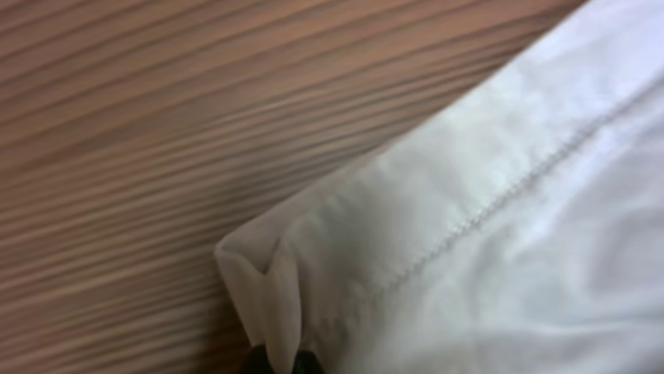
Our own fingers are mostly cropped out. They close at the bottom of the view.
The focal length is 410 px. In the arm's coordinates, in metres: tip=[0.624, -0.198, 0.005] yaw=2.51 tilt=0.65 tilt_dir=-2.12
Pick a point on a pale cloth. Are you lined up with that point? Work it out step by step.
Pale cloth: at (472, 268)
Going straight down, the gripper lands at: (284, 364)
Offset right in the picture ≈ 0.047 m
Offset up in the picture ≈ 0.024 m
Picture right, in the arm's axes = (cos(yaw), sin(yaw)) = (cos(2.51), sin(2.51)) = (-0.807, 0.590)
Picture up, in the arm's axes = (-sin(yaw), cos(yaw)) = (-0.590, -0.807)
Move = offset right × picture right + offset up × picture up = 0.047 × (-0.807, 0.590) + 0.024 × (-0.590, -0.807) = (-0.052, 0.008) m
Goal = tip + move = (0.624, -0.198) + (-0.052, 0.008) = (0.572, -0.190) m
Distance to move = √((-0.052)² + 0.008²) = 0.053 m
Lined up (within 0.02 m)? 0.053 ≥ 0.02, so no
